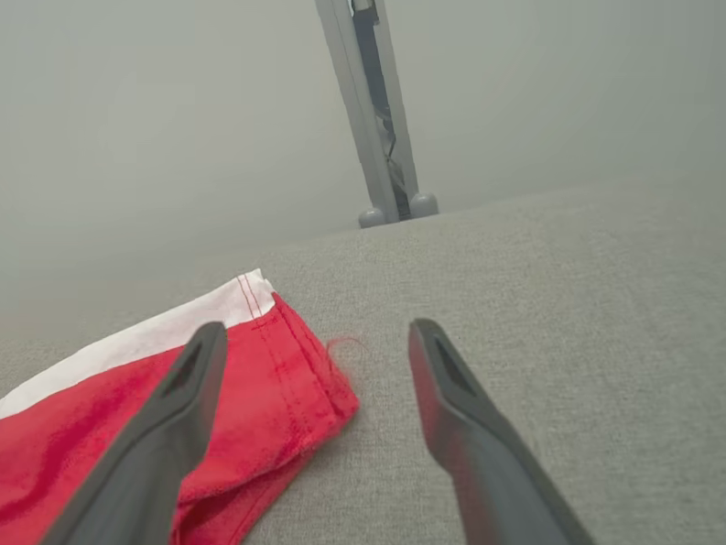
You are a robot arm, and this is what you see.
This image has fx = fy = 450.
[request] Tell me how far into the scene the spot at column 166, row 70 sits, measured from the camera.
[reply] 55.0 centimeters
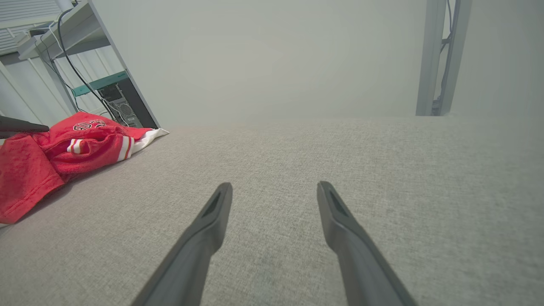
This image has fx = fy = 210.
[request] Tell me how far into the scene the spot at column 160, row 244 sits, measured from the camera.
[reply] 15.4 centimeters
